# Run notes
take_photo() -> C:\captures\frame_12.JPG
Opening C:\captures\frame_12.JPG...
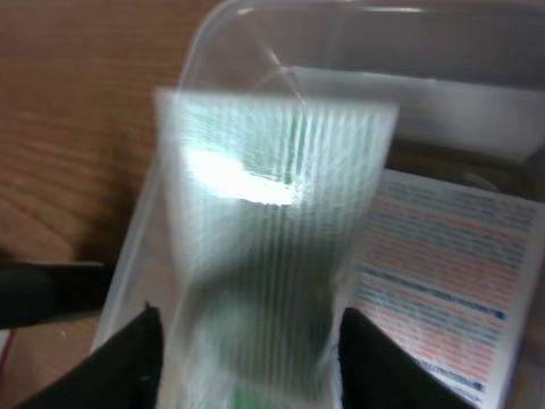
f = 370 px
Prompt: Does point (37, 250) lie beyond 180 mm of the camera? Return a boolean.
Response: true

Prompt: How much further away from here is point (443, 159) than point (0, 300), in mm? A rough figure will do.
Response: 27 mm

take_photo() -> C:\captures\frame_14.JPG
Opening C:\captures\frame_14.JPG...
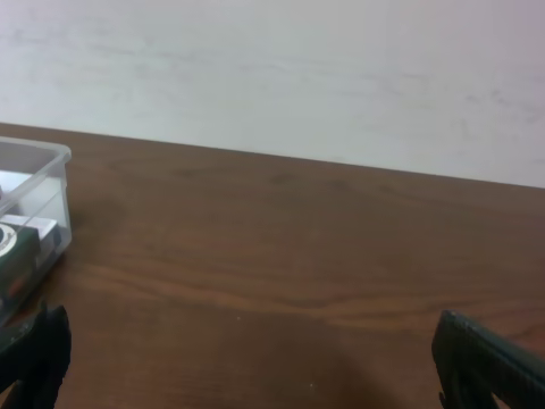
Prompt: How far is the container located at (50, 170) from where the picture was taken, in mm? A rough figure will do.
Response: 314 mm

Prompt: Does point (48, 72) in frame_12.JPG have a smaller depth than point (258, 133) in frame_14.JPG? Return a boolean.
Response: true

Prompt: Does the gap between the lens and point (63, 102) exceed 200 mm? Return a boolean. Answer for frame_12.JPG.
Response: true

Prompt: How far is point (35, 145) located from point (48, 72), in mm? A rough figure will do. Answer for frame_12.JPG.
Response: 62 mm

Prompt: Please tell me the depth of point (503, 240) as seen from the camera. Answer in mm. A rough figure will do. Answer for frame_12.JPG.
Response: 140 mm

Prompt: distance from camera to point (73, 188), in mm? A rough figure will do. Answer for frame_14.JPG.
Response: 463 mm

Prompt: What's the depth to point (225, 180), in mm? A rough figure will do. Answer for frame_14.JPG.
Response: 528 mm

